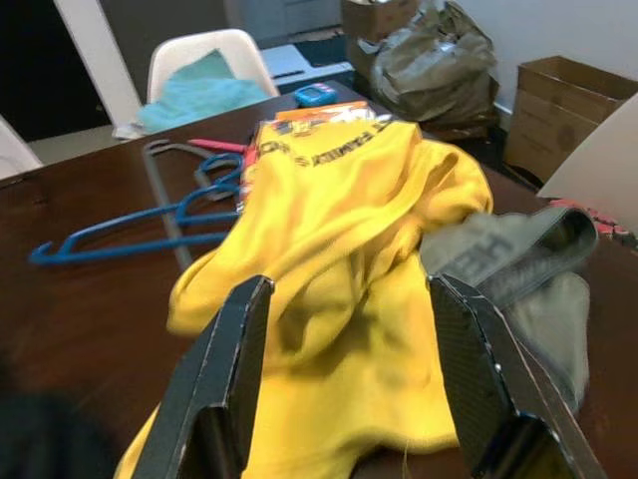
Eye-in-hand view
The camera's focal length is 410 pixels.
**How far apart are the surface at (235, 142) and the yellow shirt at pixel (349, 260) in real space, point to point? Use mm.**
Around 399 mm.

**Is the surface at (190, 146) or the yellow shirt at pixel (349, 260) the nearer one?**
The yellow shirt at pixel (349, 260).

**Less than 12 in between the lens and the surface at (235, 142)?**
No.

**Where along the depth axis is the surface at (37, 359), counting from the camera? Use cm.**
Around 34 cm.

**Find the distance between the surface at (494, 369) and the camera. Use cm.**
Around 7 cm.

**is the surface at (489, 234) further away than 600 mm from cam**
No.

